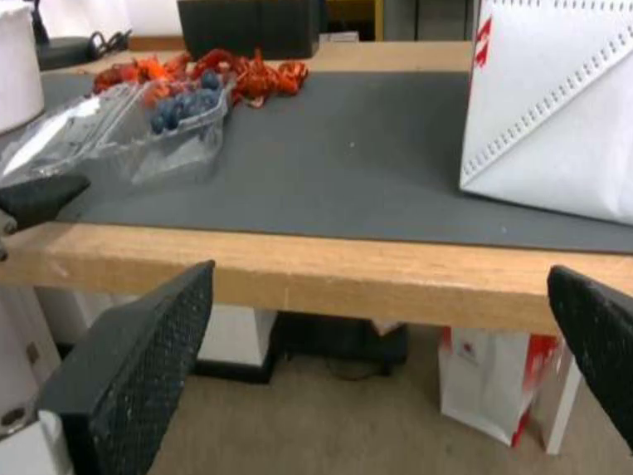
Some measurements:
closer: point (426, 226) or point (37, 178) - Point (426, 226)
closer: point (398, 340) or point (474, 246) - Point (474, 246)
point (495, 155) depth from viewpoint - 0.268 m
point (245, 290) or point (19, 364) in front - Point (245, 290)
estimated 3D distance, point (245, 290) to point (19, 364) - 1.208 m
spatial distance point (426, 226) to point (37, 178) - 0.279 m
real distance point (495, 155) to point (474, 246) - 0.057 m
